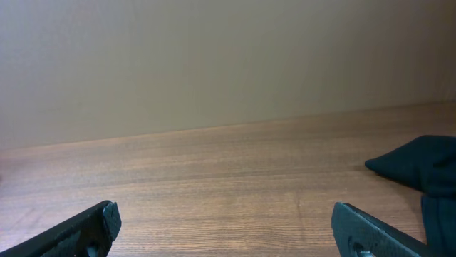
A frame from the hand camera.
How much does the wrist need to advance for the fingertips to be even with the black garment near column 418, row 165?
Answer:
215 millimetres
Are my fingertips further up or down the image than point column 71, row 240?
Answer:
up
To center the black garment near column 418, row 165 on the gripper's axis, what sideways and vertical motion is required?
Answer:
284 millimetres right / 120 millimetres down
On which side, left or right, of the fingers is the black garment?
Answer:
right
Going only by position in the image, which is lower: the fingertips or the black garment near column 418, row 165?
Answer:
the fingertips
